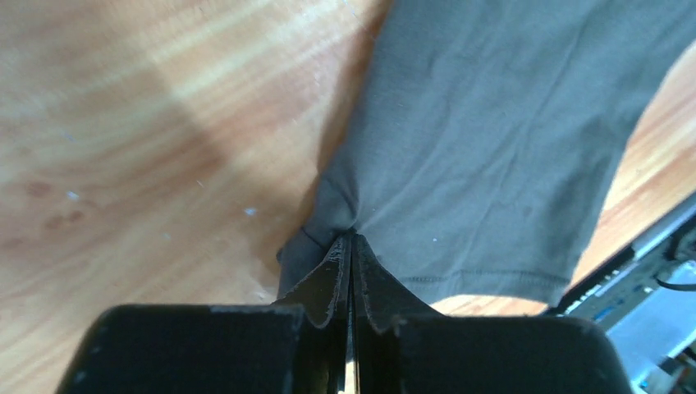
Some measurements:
Ranking the spot at pixel (183,29) and the spot at pixel (240,135) by depth, the farther comes out as the spot at pixel (240,135).
Straight-line distance, the spot at pixel (274,27) to the spot at pixel (519,38): 4 inches.
Seen from the camera, the spot at pixel (519,38) lies at a depth of 6 inches.
